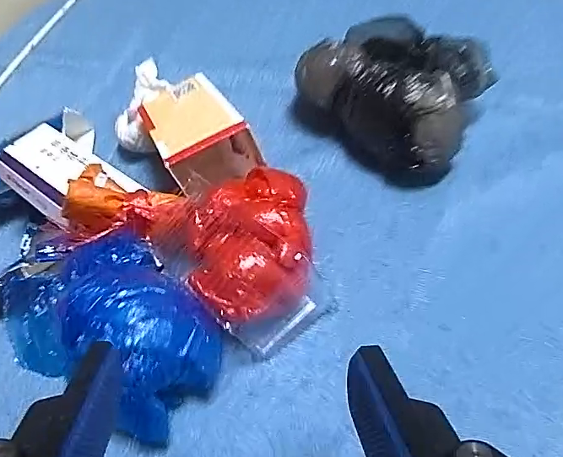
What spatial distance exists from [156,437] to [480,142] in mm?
226

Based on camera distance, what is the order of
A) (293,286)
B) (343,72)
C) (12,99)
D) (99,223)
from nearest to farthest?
(293,286)
(99,223)
(343,72)
(12,99)

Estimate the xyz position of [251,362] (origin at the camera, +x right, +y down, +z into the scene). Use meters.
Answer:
(-0.013, 0.062, 0.232)

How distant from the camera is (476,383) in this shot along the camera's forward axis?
0.203m

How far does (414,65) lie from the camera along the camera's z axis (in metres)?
0.245

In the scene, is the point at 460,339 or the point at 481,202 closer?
the point at 460,339

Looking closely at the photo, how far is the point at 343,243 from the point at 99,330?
131mm

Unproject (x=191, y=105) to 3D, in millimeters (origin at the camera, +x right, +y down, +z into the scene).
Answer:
(-46, -63, 260)

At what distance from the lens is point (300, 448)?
0.204m

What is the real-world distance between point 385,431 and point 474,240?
0.174m

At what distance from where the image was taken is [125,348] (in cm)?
17.1

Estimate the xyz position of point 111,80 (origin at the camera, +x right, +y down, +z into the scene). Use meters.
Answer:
(-0.138, -0.122, 0.396)

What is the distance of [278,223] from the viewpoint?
0.670ft

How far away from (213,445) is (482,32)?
0.316 m

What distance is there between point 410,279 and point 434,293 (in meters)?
0.014

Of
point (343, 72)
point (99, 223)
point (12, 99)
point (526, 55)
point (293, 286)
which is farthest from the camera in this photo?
point (12, 99)

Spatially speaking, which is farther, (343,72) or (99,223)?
(343,72)

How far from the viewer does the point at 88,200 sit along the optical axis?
0.235m

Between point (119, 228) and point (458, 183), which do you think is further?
point (458, 183)

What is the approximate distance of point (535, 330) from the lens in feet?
0.687

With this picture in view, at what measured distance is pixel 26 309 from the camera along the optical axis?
0.231m

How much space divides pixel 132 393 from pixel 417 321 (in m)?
0.126

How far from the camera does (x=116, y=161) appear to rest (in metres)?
0.332
